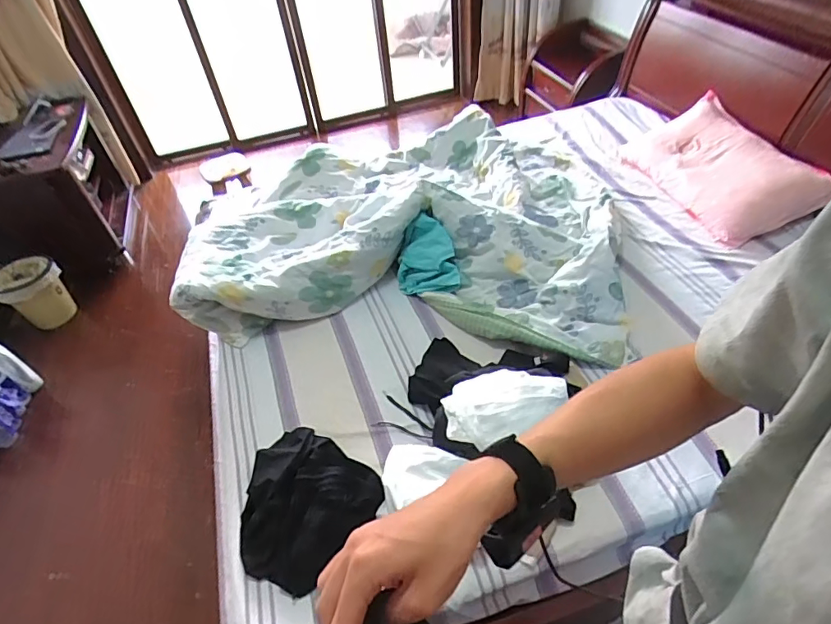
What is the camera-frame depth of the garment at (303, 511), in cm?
111.8
